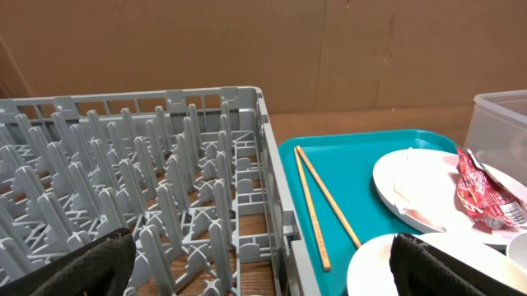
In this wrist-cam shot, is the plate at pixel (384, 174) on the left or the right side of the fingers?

right

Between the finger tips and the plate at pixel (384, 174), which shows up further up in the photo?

the plate at pixel (384, 174)

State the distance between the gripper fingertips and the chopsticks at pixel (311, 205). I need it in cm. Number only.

25.4

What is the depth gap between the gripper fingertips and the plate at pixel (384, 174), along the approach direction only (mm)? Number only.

249

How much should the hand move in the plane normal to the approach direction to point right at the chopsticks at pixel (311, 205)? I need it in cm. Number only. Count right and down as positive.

[6.0, 14.2]

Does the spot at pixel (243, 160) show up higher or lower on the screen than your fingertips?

higher

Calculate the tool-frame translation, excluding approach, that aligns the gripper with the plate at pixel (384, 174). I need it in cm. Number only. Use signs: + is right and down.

[16.9, 12.5]

